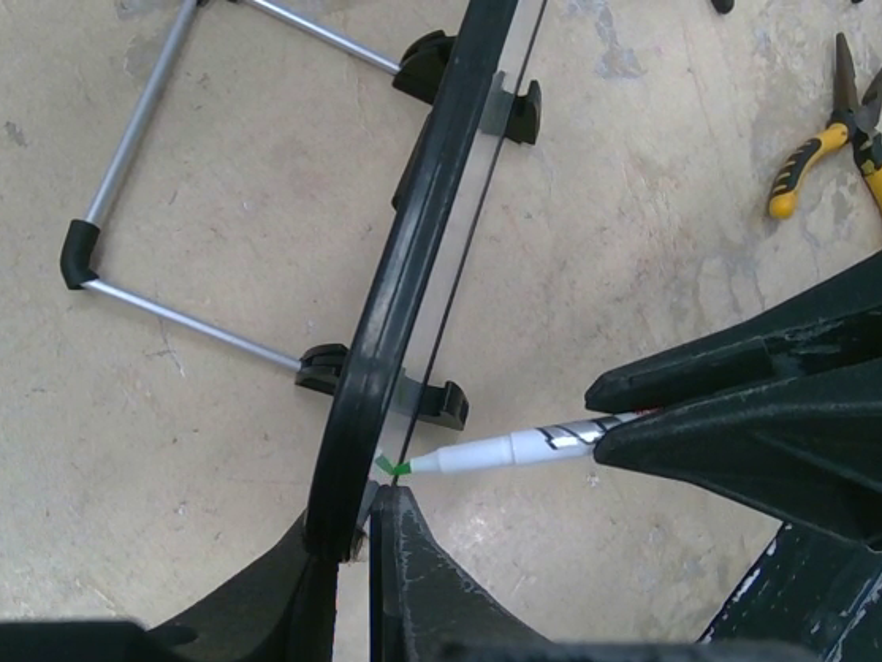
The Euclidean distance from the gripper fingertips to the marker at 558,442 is 6.3 cm.
